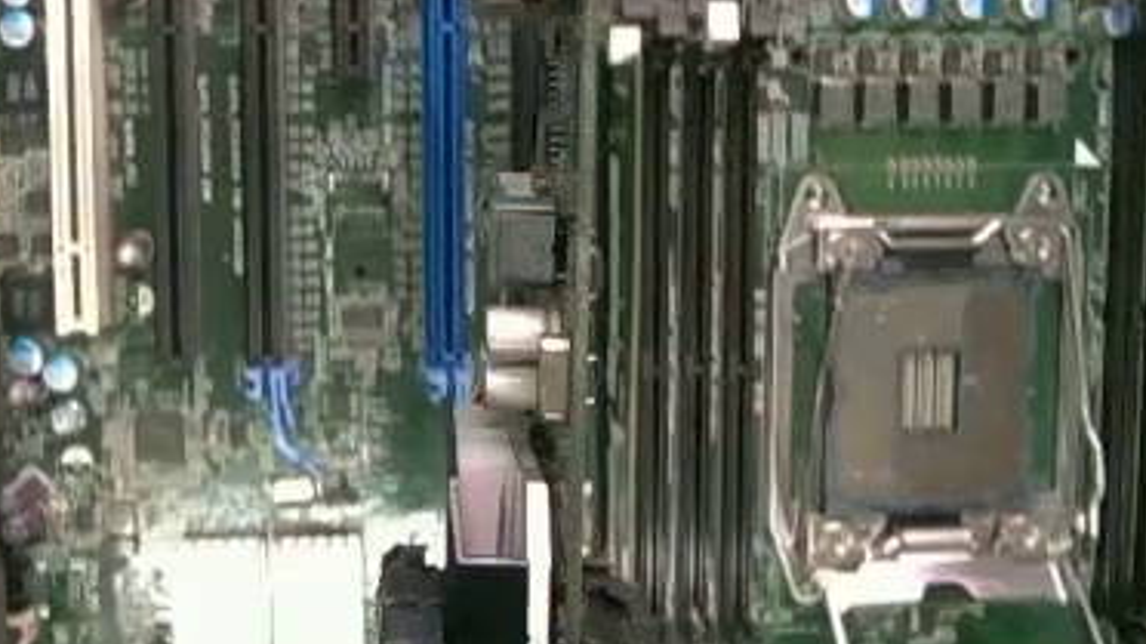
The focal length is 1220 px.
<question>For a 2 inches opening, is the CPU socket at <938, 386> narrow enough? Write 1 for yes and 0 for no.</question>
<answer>0</answer>
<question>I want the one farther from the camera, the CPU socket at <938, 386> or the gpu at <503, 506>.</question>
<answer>the CPU socket</answer>
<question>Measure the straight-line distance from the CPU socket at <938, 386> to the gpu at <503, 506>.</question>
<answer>189 millimeters</answer>
